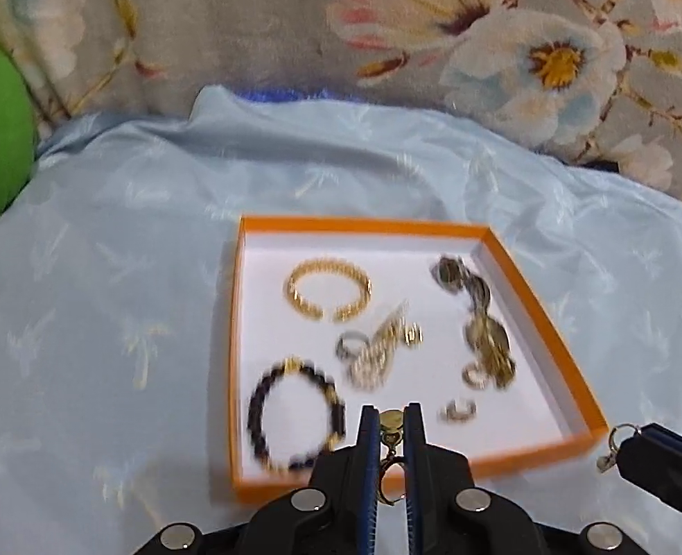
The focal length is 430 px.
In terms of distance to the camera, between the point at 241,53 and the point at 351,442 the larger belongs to the point at 241,53.
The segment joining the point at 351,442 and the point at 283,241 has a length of 169 mm.
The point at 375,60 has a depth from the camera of 416 mm.
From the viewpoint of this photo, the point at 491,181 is 396 mm away.
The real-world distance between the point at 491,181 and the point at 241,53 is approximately 296 mm.
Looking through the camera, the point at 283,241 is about 328 mm away.
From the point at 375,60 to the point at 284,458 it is 394 mm.
